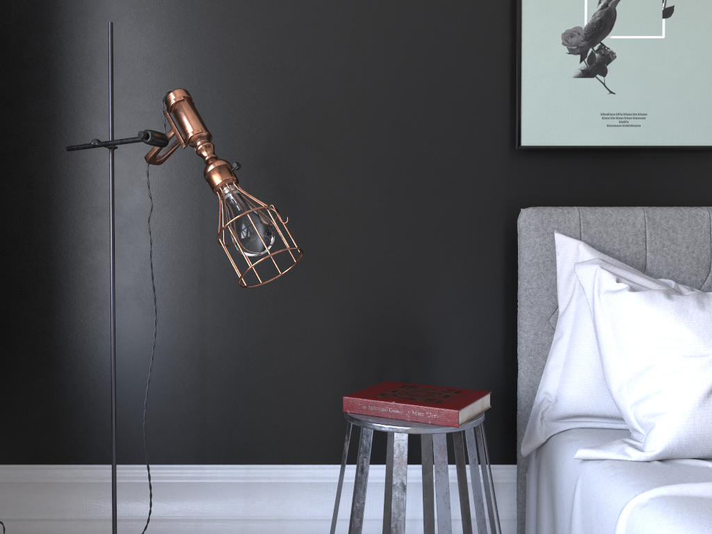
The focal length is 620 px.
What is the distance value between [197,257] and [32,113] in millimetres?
827

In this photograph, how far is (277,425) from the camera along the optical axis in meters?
2.36

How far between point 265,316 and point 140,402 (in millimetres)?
582

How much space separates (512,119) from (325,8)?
82 cm

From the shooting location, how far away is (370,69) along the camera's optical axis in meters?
2.33

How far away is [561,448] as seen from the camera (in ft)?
6.03

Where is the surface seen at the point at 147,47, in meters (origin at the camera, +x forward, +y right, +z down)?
(2.33, -0.79, -0.87)

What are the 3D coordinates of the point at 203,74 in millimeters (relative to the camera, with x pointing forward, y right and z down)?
(2329, -576, -775)

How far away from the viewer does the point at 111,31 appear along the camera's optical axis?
1.76 meters

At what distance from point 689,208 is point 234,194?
5.34 ft

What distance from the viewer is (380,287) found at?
2.35 m

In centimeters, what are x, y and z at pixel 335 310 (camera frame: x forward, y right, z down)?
(235, -8, 12)

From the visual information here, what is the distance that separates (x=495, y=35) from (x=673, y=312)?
1231mm

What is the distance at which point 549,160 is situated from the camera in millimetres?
2334

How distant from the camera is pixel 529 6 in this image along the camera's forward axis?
2.27 m

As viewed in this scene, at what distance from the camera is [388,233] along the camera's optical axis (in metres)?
2.34

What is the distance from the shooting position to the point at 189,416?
2.35 metres

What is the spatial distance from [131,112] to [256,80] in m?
0.49
